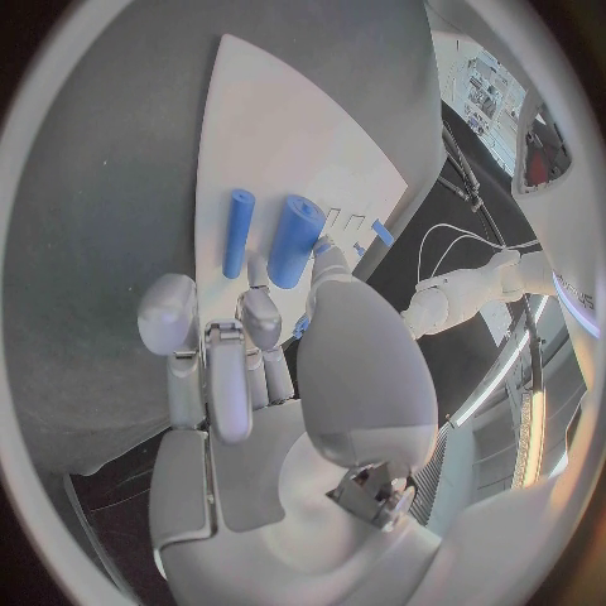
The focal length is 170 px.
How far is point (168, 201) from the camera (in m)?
0.069
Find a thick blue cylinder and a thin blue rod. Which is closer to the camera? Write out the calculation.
Thick blue cylinder: pixel (292, 241), depth ≈ 12.0 cm
Thin blue rod: pixel (237, 230), depth ≈ 9.6 cm
Compare the depths: 9.6 < 12.0
Closer to the camera: thin blue rod
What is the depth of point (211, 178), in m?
0.076
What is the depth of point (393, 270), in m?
0.738
